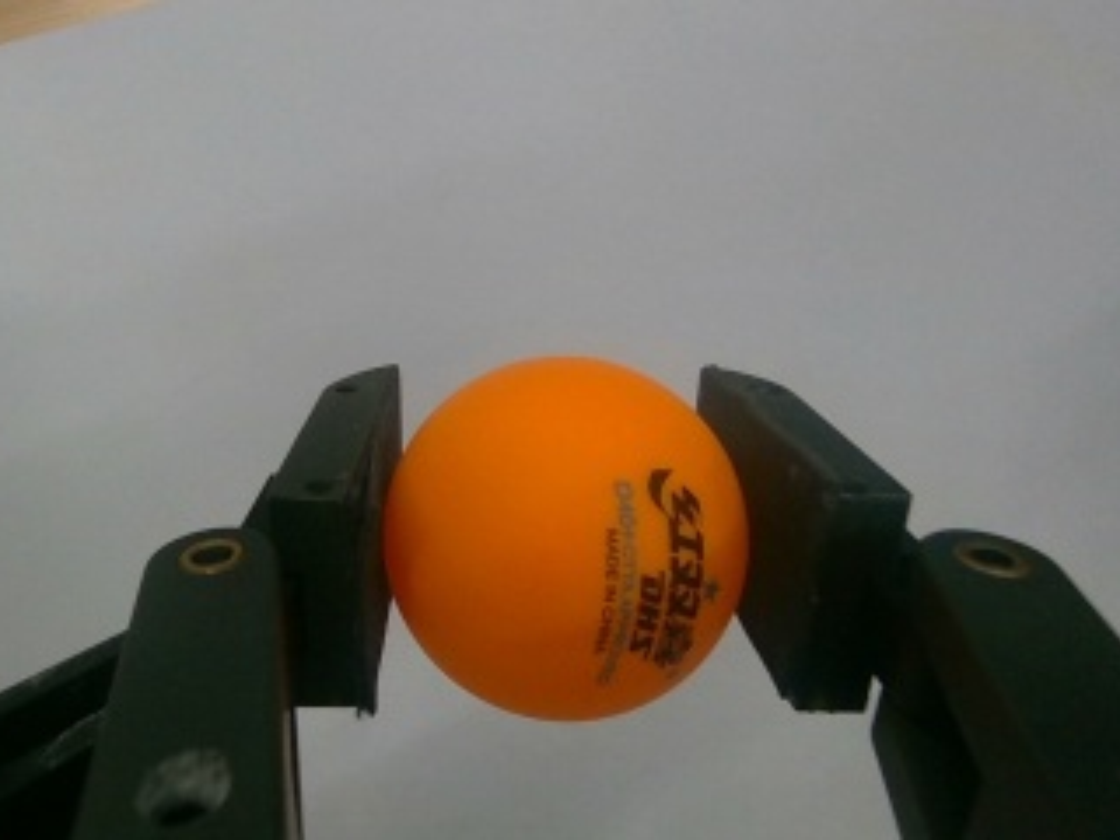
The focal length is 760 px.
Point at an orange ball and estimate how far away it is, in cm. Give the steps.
Location: (568, 509)
Opposite edges: (386, 539), (747, 539)
Size in pixels = 747 - 386 = 361 px
True size: about 4.2 cm
Distance = focal length * true size / size in pixels = 760 * 4.2 / 361 = 8.8 cm
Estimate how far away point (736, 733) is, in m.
0.193
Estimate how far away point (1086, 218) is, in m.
0.289
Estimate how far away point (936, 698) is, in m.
0.068
